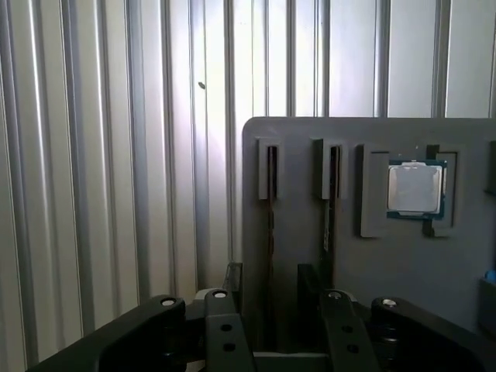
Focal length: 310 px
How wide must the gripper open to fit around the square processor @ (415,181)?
3.4cm

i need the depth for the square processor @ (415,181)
18.9cm

